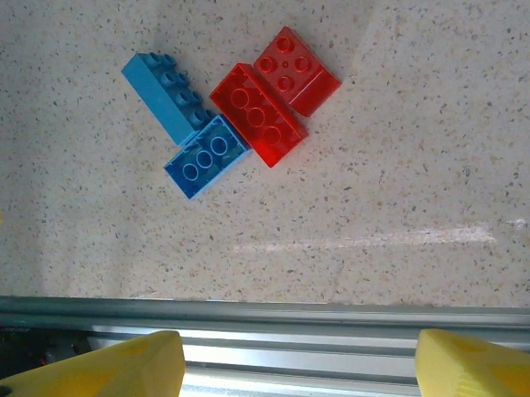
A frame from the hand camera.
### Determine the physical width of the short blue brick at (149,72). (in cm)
Around 3.5 cm.

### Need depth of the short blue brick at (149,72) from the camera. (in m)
Around 0.236 m.

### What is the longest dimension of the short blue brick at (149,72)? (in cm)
Around 6.4 cm.

